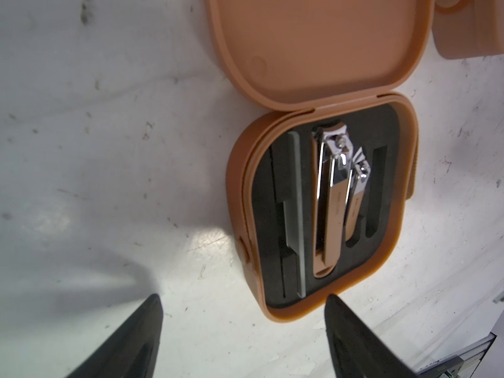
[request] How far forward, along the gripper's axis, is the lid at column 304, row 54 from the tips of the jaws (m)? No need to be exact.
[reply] 0.04 m
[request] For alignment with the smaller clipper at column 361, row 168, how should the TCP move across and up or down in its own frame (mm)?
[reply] 61 mm to the right, 45 mm up
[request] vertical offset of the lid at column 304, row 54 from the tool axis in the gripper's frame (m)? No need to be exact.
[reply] 0.09 m up
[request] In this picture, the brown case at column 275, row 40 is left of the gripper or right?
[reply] right
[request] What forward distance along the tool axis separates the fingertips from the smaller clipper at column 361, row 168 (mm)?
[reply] 43 mm
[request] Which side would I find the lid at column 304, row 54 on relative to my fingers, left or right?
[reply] right
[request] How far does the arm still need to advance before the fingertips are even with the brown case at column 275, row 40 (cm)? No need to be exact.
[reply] 3 cm
